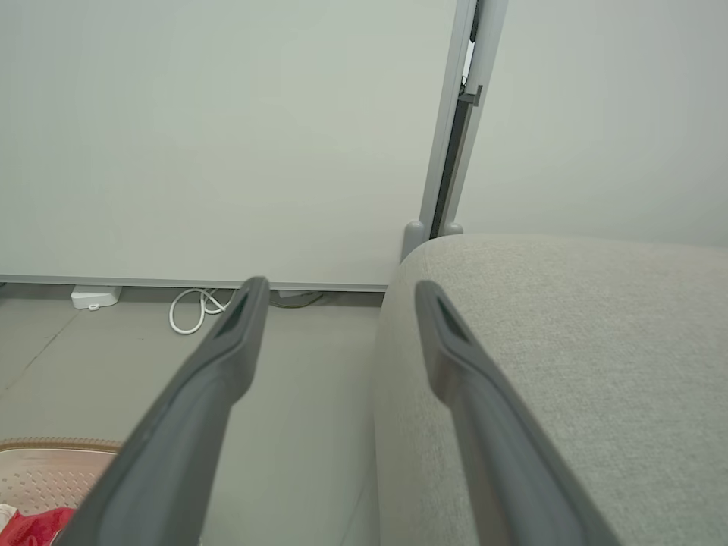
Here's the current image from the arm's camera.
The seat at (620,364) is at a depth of 0.277 meters.
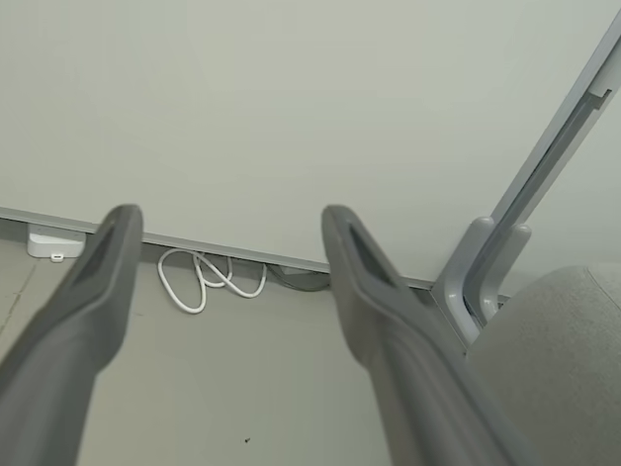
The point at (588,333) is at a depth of 0.568 meters.
